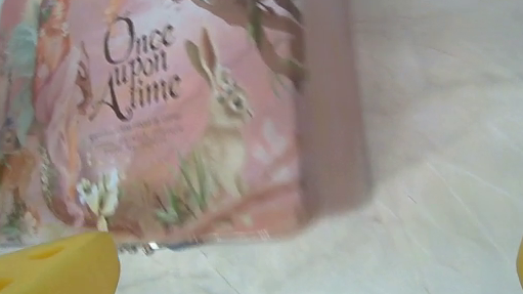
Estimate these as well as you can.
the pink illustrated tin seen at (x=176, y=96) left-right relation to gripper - left
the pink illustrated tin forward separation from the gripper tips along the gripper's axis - 11 cm
